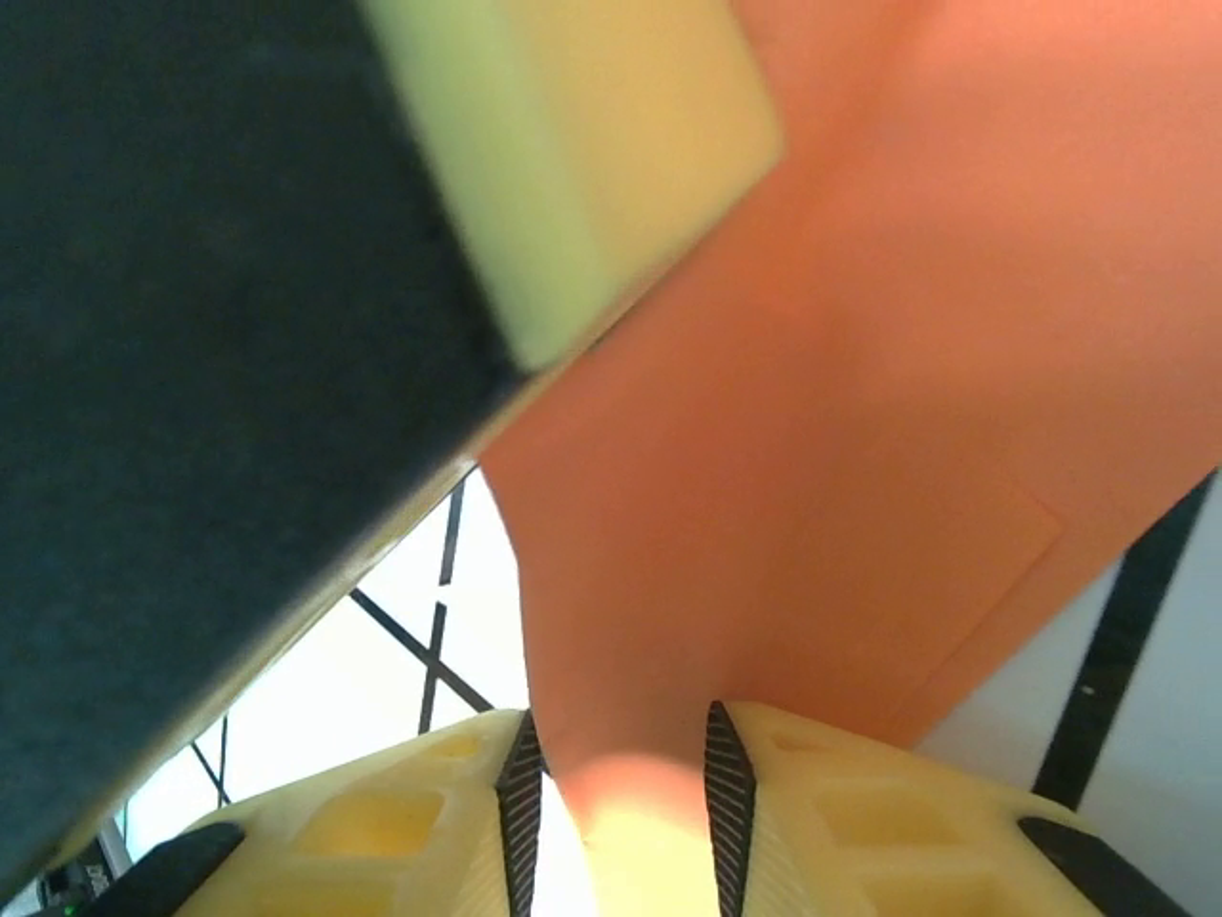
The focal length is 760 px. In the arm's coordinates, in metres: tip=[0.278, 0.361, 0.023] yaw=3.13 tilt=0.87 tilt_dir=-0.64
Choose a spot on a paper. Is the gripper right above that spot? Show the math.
Paper: pixel (860, 383)
Where the gripper would land: (692, 718)
Error right in the picture ≈ 0.025 m
Error up in the picture ≈ 0.043 m
Picture right, in the arm's axes = (cos(yaw), sin(yaw)) = (cos(3.13), sin(3.13)) = (-1.000, 0.012)
Picture up, in the arm's axes = (-sin(yaw), cos(yaw)) = (-0.012, -1.000)
Move = error right × picture right + error up × picture up = 0.025 × (-1.000, 0.012) + 0.043 × (-0.012, -1.000) = (-0.026, -0.043) m
Goal = tip + move = (0.278, 0.361) + (-0.026, -0.043) = (0.252, 0.318) m
Length of the move = √((-0.026)² + (-0.043)²) = 0.050 m
Lined up (within 0.02 m)? 0.050 ≥ 0.02, so no
